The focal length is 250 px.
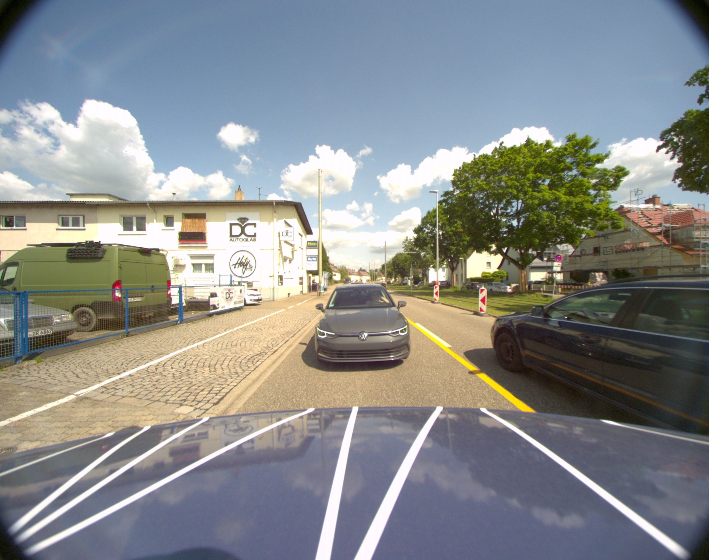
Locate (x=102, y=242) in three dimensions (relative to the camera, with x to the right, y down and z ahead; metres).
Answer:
(-18.61, -2.94, 18.30)

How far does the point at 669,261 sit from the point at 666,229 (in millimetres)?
3056

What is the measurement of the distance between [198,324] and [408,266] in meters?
68.0

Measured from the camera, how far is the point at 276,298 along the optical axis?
717 inches

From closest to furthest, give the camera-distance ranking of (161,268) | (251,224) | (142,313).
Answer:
(142,313), (161,268), (251,224)

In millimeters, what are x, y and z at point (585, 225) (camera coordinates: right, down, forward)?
(20512, -5113, 22280)

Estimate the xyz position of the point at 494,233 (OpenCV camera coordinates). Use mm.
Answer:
(12983, -4643, 23330)

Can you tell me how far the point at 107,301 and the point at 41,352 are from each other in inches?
105

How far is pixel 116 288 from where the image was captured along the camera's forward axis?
23.4 ft

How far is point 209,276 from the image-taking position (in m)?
18.6

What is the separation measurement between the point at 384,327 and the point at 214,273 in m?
17.8

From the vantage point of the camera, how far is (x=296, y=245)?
23802 millimetres

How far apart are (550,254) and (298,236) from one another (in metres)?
42.6

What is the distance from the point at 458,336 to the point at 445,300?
44.7ft

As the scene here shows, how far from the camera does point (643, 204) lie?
24973 millimetres

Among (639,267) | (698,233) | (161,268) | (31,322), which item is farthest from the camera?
(639,267)

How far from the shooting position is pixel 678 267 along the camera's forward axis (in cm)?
2182

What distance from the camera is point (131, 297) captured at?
746 centimetres

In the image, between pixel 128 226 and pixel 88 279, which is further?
pixel 128 226

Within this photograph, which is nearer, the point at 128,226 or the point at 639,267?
the point at 128,226

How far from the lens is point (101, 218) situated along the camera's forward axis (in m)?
18.3

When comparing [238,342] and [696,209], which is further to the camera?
[696,209]

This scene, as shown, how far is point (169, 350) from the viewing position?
5.85 meters
